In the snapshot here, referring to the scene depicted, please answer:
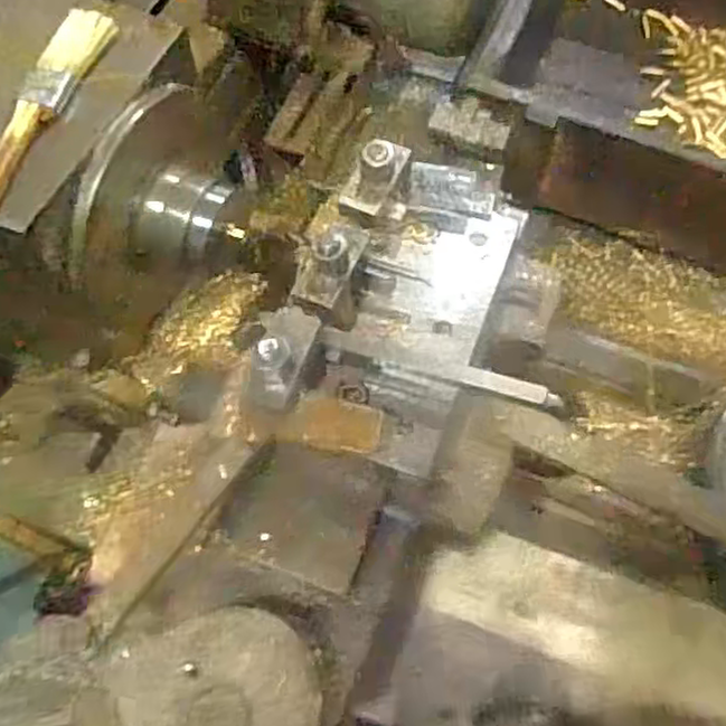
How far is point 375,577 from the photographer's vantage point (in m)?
0.48

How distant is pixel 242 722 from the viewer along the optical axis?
0.42m

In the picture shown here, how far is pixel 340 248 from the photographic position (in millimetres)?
428

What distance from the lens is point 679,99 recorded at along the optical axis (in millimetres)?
728

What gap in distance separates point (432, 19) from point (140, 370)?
14.21 inches

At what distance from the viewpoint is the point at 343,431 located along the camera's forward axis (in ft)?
1.37

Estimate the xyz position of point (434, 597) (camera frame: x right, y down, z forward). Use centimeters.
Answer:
(5.2, 15.8, 56.2)

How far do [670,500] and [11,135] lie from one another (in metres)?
0.42

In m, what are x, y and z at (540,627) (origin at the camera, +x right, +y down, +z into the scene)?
(0.123, 0.177, 0.554)

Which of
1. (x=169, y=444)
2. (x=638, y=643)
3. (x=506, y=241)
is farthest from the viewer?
(x=169, y=444)

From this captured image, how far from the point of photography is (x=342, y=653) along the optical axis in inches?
17.93

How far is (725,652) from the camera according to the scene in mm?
530

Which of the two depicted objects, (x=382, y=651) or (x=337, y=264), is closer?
(x=337, y=264)

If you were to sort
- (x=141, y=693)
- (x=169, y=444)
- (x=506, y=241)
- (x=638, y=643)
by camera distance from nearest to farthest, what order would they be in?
(x=141, y=693) < (x=506, y=241) < (x=638, y=643) < (x=169, y=444)

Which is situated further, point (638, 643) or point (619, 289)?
point (619, 289)

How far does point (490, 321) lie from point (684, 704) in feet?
0.93

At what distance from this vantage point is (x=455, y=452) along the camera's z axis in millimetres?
490

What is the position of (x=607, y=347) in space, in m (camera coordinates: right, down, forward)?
(0.170, -0.011, 0.530)

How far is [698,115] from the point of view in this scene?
2.362 feet

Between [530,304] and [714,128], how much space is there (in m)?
0.34

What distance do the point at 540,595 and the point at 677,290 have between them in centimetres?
29.9

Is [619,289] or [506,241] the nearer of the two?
[506,241]

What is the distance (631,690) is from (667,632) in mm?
45
